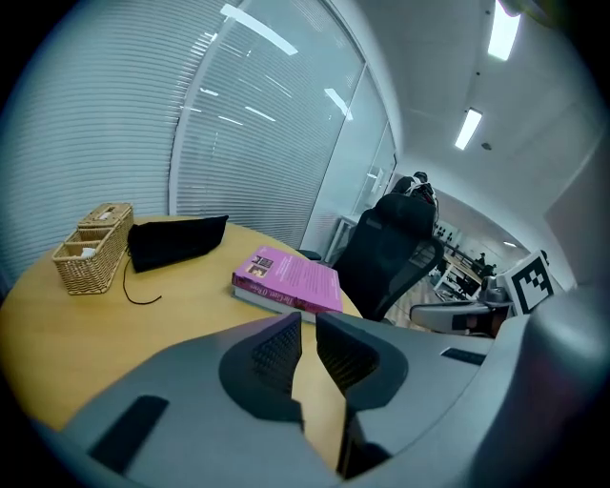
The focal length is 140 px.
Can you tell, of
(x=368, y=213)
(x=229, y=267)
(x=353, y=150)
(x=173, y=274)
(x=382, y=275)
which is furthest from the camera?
(x=353, y=150)

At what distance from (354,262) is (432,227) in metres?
0.46

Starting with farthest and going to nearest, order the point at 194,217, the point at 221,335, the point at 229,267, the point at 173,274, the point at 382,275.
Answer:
the point at 382,275 → the point at 194,217 → the point at 229,267 → the point at 173,274 → the point at 221,335

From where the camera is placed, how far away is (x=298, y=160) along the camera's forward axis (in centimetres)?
90.9

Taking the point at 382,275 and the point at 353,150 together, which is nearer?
the point at 382,275

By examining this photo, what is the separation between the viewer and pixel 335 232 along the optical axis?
2.09m

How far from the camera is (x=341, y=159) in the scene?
4.172ft

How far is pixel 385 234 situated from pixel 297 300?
2.164 feet

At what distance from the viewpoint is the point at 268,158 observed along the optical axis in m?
0.74

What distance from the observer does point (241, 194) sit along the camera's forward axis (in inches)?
28.94

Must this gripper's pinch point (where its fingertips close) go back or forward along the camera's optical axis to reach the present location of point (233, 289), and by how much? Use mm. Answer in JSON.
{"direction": "forward", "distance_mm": 198}

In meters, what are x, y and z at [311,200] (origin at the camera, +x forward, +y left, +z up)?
(1.259, -0.044, 0.391)

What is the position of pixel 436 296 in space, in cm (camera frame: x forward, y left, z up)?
(229.1, -269.7, -110.2)

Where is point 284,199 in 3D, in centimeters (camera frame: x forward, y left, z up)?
(100.7, 15.8, 32.2)

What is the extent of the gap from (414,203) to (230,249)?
0.85 meters

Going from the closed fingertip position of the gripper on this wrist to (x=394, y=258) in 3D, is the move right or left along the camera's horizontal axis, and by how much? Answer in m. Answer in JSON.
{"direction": "right", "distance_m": 0.439}

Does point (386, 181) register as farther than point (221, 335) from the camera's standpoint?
Yes

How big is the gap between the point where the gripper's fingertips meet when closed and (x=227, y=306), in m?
0.24

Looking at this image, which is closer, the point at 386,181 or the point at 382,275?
the point at 382,275

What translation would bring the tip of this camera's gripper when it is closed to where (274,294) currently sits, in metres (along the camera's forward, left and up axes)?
(0.166, 0.073, -0.047)

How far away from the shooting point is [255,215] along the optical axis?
2.908 feet

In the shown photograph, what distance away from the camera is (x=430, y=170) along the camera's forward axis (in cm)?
272.2

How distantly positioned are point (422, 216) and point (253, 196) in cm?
90.7

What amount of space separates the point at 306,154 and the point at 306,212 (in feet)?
1.64

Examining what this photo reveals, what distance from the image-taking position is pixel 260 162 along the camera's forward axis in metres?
0.72

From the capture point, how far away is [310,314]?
28.8 centimetres

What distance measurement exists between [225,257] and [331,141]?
46.60 inches
